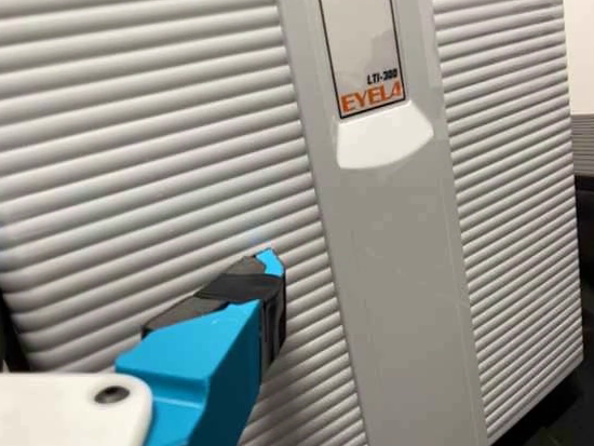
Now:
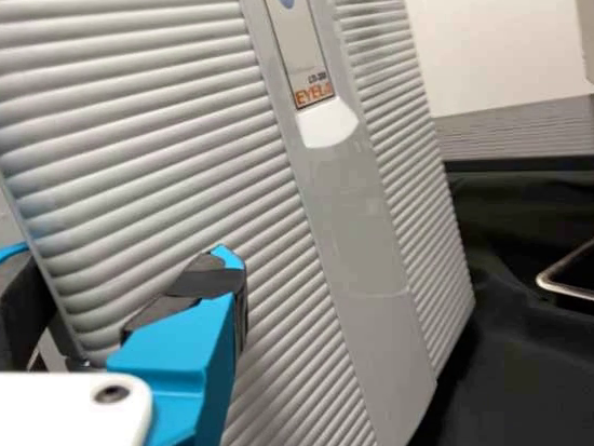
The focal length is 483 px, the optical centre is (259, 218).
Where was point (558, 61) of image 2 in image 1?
out of view
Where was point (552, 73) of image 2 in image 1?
out of view
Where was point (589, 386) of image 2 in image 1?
out of view
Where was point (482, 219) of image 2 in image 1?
hidden
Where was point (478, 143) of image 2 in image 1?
[590, 154]
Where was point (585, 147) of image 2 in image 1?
out of view
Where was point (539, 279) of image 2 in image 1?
out of view
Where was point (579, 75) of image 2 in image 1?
out of view
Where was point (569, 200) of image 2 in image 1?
out of view
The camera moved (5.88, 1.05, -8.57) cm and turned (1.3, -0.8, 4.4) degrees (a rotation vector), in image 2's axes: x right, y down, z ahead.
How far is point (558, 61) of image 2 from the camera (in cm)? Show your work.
Same point in image 1: out of view, so can't triangulate
Depth: about 67.1 cm
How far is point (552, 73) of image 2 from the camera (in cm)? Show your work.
Same point in image 1: out of view, so can't triangulate
Depth: about 68.3 cm
